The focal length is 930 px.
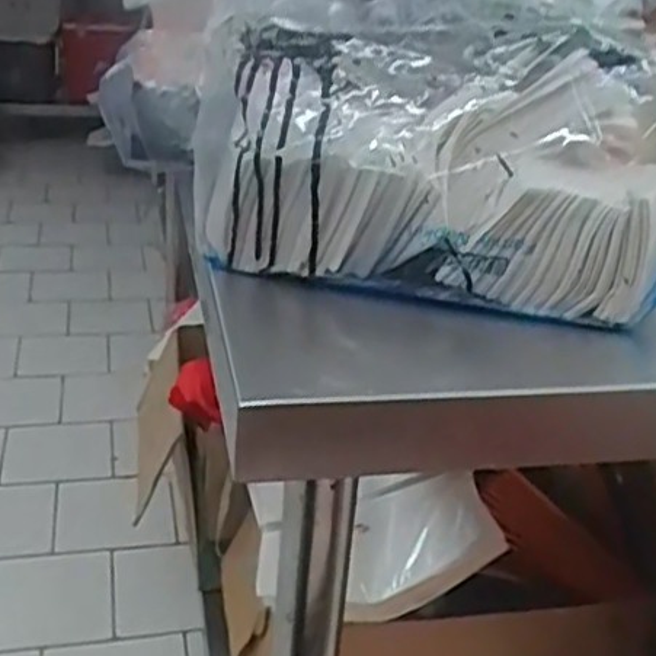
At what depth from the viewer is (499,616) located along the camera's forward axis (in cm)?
97.7

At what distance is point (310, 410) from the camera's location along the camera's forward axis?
15.50 inches

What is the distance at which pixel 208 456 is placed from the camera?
1.15 meters

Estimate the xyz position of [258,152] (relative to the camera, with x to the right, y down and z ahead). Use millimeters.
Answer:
(-36, -91, 477)

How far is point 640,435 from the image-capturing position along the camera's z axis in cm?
44.2

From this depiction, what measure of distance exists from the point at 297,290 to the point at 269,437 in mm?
117

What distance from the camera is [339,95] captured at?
46.2 centimetres

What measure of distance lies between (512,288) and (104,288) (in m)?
2.09

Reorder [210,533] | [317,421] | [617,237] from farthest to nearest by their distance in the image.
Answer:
[210,533] > [617,237] > [317,421]

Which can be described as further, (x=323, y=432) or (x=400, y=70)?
(x=400, y=70)

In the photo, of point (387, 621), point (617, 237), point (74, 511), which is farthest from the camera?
point (74, 511)

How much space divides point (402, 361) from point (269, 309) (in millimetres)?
77

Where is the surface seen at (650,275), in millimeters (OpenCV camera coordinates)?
(164, -27, 467)

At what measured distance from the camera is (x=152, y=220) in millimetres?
2586

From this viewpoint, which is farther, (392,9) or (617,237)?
(392,9)

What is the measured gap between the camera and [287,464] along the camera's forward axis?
0.41 metres

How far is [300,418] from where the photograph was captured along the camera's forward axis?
1.295 ft

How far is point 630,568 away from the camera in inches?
38.75

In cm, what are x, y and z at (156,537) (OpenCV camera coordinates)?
(-28.3, 34.5, 154.7)

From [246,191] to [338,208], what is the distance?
5.0cm

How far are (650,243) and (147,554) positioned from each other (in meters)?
1.25

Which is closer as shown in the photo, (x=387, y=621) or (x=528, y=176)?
(x=528, y=176)

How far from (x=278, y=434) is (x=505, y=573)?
2.062 ft
